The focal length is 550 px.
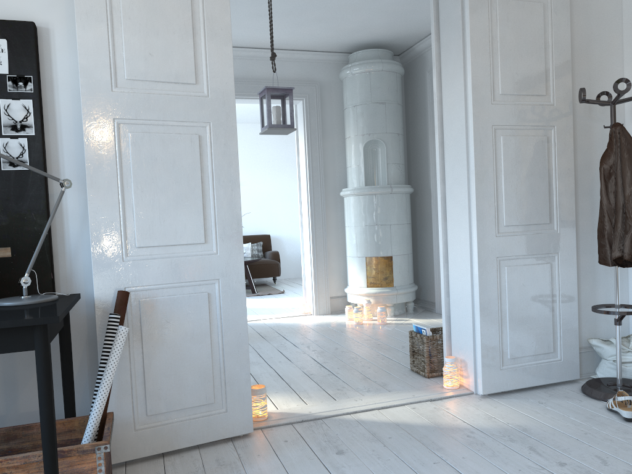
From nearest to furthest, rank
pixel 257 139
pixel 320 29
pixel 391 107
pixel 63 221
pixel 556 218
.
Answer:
pixel 63 221
pixel 556 218
pixel 320 29
pixel 391 107
pixel 257 139

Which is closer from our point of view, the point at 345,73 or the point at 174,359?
the point at 174,359

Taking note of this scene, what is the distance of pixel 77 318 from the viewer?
2434 millimetres

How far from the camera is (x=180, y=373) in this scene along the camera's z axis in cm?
245

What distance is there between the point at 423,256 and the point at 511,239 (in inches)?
119

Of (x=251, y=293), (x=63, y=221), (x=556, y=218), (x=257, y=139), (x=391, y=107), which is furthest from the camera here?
(x=257, y=139)

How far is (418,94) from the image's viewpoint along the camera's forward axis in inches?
233

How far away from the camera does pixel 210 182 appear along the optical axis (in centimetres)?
250

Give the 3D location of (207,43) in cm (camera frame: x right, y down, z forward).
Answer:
(-49, -92, 248)

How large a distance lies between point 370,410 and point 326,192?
3410mm

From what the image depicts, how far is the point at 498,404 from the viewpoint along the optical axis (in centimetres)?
290

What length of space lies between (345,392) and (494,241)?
1.22 metres

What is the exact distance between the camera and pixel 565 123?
10.2ft

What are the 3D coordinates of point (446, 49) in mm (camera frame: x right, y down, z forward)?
(751, -1139, 3147)

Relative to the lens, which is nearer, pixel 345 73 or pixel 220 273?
pixel 220 273

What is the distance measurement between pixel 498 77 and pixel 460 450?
194 cm

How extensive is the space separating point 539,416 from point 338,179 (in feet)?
12.4

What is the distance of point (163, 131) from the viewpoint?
7.90 feet

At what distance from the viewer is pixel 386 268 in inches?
218

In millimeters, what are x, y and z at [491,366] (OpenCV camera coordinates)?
(966, 659, 3010)

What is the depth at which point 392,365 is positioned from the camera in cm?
376

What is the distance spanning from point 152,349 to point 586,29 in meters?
3.02

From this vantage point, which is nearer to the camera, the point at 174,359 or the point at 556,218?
the point at 174,359
